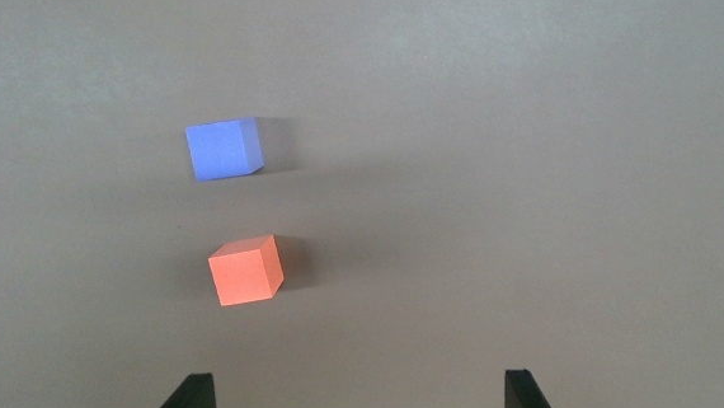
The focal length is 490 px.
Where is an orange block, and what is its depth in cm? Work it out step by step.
Pixel: (247, 271)
Endpoints: (214, 279), (279, 262)
Apparent size = √((279 - 214)² + (279 - 262)²) = 67 px
Real size ≈ 7.6 cm
Depth = focal length × real size / apparent size = 490 × 7.6 / 67 = 55.6 cm
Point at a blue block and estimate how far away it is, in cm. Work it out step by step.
Pixel: (225, 148)
Endpoints: (191, 155), (260, 143)
Apparent size = √((260 - 191)² + (155 - 143)²) = 70 px
Real size ≈ 7.7 cm
Depth = focal length × real size / apparent size = 490 × 7.7 / 70 = 53.9 cm
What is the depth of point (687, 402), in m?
0.66
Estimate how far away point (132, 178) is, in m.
0.60
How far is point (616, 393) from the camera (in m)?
0.65
